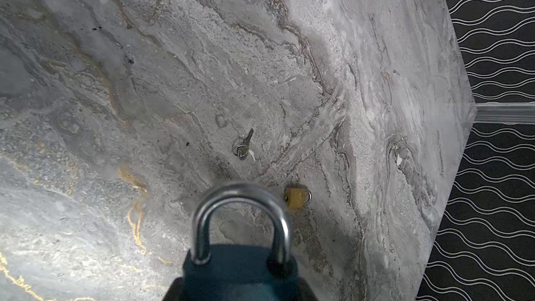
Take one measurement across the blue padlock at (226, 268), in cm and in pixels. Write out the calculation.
True span ≈ 3.6 cm
Endpoints: (183, 268), (297, 268)
Span in the image = 297 - 183 = 114 px
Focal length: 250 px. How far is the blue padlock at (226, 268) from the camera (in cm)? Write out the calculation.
Distance from the camera = focal length * true span / span in the image = 250 * 3.6 / 114 = 7.9 cm
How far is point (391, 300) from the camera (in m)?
0.496
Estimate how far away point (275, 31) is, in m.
0.264
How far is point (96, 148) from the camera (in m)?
0.184
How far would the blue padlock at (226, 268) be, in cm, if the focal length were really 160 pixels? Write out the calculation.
Distance from the camera = focal length * true span / span in the image = 160 * 3.6 / 114 = 5.1 cm
